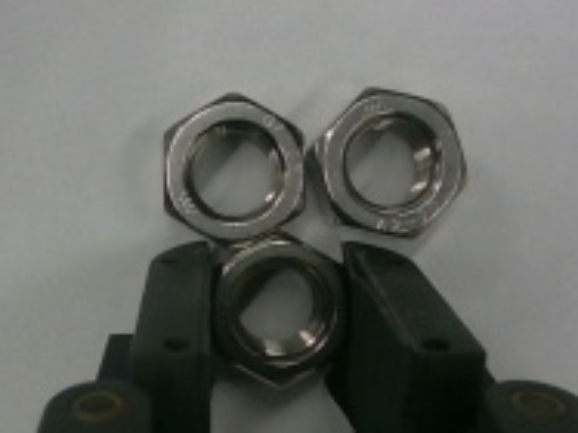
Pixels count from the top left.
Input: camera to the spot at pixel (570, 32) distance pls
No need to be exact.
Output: About 12 centimeters.
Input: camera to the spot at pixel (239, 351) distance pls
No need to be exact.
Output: About 9 centimeters.
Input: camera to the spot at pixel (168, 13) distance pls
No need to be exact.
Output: About 11 centimeters.
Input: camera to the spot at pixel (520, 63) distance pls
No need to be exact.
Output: About 11 centimeters.
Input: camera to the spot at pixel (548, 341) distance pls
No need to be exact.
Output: About 11 centimeters.
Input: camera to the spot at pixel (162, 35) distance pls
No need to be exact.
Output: About 11 centimeters.
